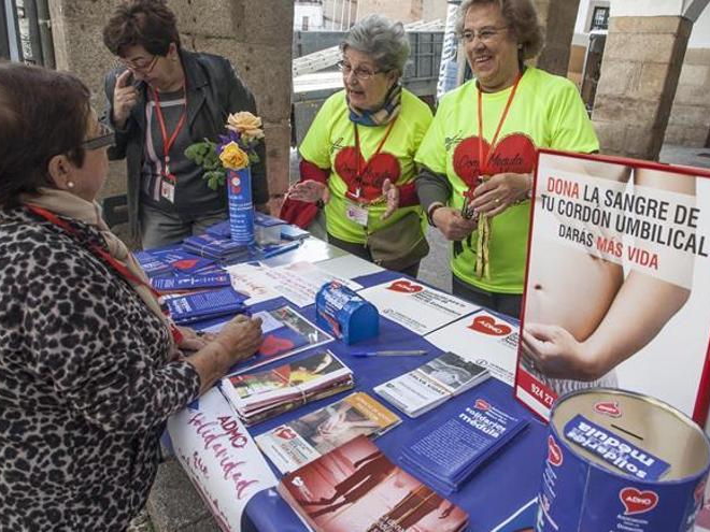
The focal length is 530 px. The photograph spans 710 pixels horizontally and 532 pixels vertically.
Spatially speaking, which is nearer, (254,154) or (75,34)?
(254,154)

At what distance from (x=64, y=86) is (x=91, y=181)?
0.62 feet

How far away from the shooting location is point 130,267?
46.0 inches

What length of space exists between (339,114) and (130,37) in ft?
2.89

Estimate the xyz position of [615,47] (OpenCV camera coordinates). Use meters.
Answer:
(3.88, -3.25, 7.89)

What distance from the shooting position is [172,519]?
2.08m

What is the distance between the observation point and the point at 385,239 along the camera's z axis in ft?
7.48

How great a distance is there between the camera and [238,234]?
2150 millimetres

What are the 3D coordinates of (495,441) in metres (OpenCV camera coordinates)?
(0.28, 0.34, 1.05)

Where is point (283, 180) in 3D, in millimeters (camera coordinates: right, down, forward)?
(-551, -664, 4118)

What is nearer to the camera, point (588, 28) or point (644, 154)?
point (644, 154)

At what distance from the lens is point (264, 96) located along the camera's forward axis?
3754mm

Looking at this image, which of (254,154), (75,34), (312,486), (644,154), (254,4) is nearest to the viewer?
(312,486)

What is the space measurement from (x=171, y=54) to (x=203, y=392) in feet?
5.44

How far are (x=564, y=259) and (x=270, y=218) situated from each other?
1.74m

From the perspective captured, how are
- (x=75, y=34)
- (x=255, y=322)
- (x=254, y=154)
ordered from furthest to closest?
(x=75, y=34) → (x=254, y=154) → (x=255, y=322)

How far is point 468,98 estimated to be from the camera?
197cm

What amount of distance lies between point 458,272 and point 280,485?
130cm

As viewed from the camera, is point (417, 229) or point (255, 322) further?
point (417, 229)

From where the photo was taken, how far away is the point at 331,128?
7.79ft

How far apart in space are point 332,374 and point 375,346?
0.23 m

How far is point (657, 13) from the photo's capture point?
756 centimetres

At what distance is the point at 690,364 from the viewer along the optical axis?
2.60ft
